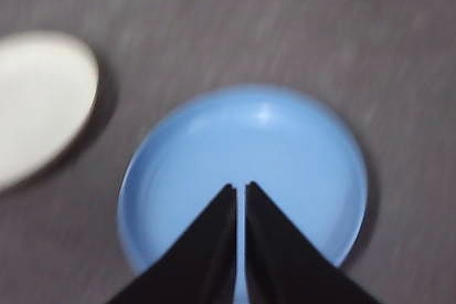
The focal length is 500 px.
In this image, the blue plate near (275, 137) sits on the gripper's right.
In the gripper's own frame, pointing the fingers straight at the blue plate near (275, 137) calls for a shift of 1.3 inches right and 5.4 inches down.
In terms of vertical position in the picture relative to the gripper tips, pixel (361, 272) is further down.
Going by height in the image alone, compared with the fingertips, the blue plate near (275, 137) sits higher.
